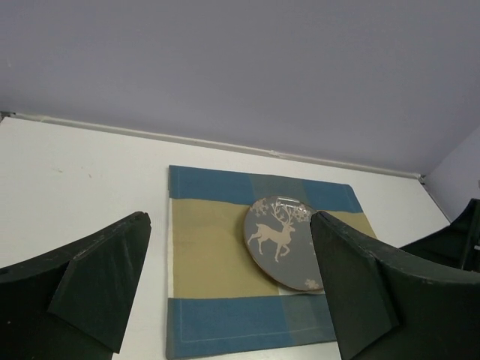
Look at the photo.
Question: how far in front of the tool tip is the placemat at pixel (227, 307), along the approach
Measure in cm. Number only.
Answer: 5.4

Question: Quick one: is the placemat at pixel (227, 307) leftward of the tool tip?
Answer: Yes

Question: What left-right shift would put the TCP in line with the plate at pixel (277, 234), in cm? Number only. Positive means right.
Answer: 7.7

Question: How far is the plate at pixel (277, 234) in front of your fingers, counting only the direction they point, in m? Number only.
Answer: 0.205

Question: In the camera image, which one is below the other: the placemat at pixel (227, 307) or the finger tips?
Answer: The placemat at pixel (227, 307)

